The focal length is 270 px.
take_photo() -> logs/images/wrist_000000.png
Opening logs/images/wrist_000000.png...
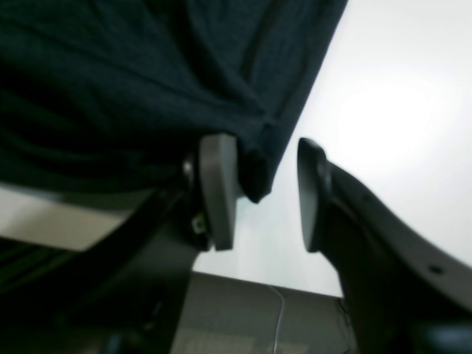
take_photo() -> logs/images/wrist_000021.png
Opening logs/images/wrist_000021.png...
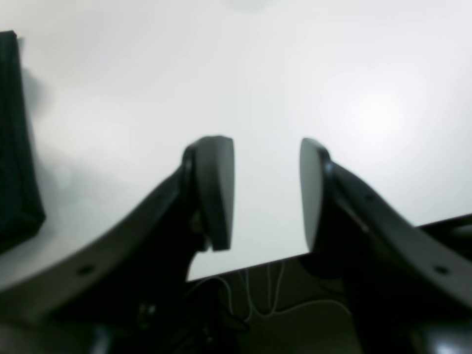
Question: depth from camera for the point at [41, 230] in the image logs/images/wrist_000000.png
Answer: 0.153 metres.

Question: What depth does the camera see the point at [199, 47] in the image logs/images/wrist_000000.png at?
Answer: 0.129 metres.

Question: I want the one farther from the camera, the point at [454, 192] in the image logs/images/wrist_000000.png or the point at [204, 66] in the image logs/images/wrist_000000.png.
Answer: The point at [454, 192] in the image logs/images/wrist_000000.png.

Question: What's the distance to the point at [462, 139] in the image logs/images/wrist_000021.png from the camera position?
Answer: 0.204 metres.

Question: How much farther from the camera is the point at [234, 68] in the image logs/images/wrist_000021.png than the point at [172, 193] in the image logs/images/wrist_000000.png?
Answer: 0.175 metres.

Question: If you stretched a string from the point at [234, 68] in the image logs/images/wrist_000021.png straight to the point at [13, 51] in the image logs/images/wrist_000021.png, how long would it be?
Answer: 0.244 metres.

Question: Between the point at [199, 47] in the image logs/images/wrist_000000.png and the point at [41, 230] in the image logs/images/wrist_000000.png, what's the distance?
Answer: 0.125 metres.

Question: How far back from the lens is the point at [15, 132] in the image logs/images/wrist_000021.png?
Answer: 0.281 metres.

